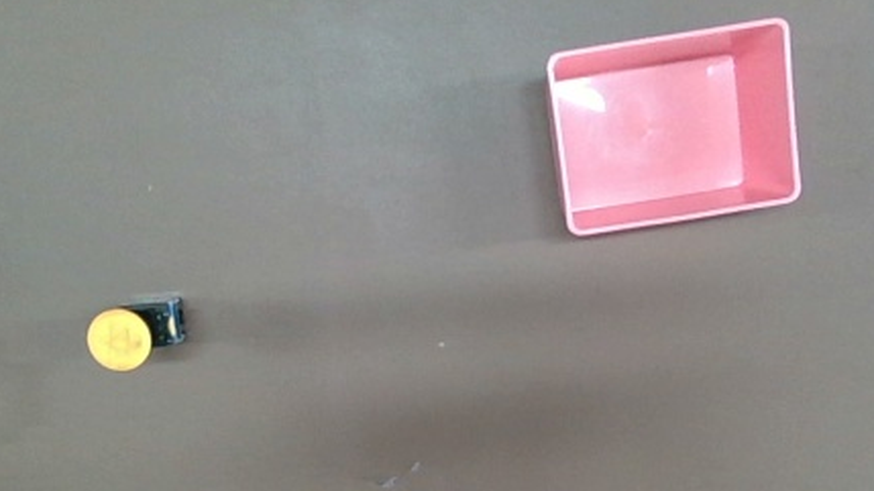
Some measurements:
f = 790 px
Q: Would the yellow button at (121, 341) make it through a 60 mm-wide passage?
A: Yes
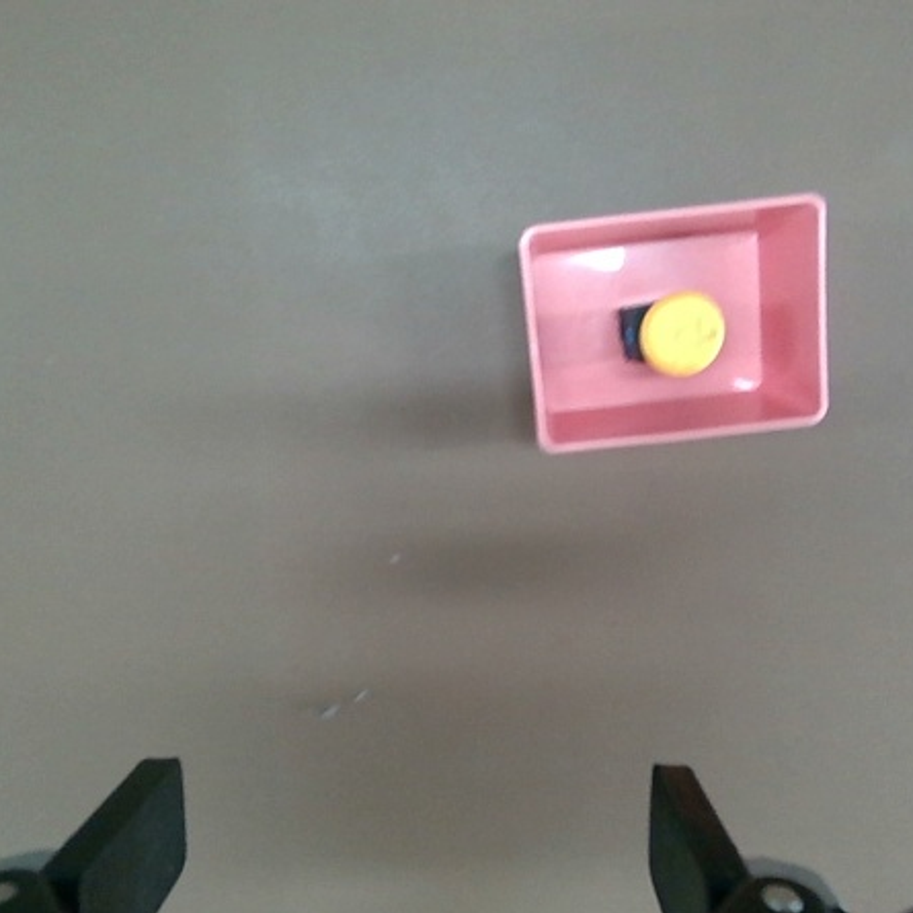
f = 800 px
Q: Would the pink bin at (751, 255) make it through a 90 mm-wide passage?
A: No
